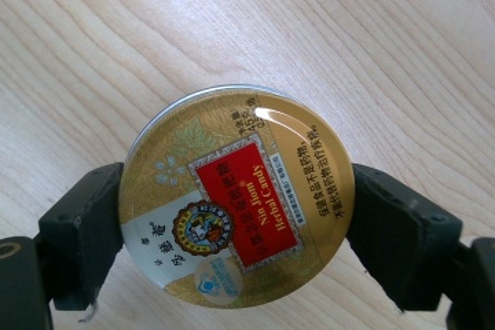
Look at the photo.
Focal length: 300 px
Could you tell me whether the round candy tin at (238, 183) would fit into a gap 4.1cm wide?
no
